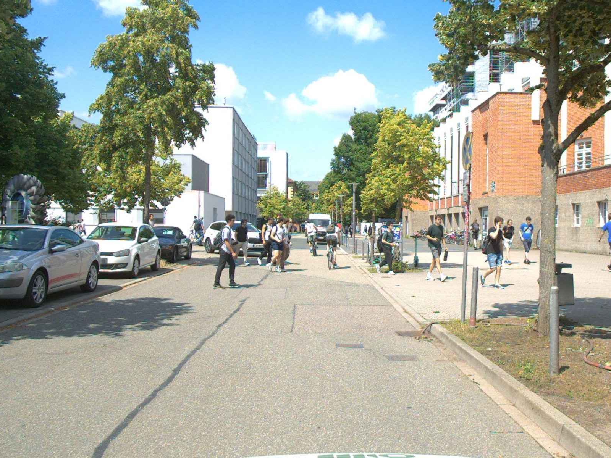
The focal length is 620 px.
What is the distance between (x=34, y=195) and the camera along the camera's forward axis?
2513cm

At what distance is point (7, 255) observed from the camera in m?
11.0

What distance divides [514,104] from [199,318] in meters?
30.5

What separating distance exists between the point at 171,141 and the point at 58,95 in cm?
1269

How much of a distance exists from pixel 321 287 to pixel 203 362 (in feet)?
29.9

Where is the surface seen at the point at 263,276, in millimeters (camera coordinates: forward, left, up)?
(19037, 1289, -1397)

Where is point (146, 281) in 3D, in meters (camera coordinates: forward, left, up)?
(16.97, 4.32, -1.35)

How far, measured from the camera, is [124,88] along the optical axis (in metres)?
21.0

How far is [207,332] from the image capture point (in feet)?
30.8

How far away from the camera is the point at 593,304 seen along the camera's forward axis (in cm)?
1193

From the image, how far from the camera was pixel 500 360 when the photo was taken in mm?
6737

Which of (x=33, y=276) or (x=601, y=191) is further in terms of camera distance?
(x=601, y=191)

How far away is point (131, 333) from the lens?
9140 millimetres

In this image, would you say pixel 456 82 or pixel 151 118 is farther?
pixel 151 118

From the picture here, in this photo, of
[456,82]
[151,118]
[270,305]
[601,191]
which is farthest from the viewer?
[601,191]

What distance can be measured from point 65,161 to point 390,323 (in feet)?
73.8

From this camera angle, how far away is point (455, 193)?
5682cm

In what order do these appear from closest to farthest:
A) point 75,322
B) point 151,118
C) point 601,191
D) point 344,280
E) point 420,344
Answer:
point 420,344
point 75,322
point 344,280
point 151,118
point 601,191

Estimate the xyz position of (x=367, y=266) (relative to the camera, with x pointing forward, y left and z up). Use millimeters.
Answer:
(24514, -2500, -1410)

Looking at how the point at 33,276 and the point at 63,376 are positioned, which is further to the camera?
the point at 33,276

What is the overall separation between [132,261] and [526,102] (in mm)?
27679

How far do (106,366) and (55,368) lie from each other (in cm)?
53

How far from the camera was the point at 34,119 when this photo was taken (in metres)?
28.9
